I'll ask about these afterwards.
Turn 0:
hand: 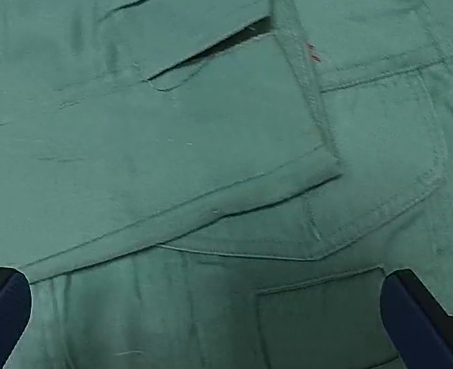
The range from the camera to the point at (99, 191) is 0.163 meters.
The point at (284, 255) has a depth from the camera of 0.163 meters.
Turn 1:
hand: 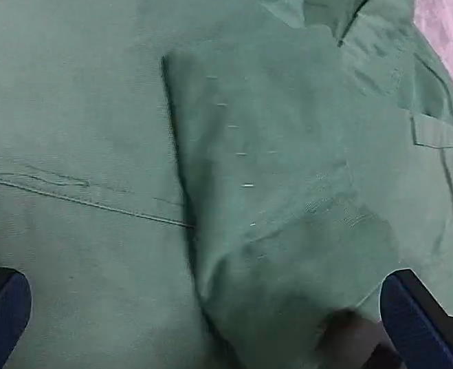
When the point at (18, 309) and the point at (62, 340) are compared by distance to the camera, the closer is the point at (18, 309).
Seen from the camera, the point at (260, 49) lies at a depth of 0.177 meters.
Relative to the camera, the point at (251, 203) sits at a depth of 0.160 meters.
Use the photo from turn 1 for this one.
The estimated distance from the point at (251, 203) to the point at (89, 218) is 0.061 meters.
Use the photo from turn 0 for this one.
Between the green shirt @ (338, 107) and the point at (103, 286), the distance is 0.119 meters.
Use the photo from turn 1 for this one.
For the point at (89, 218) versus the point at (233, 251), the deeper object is the point at (233, 251).
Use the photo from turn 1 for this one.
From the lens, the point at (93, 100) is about 0.135 meters away.
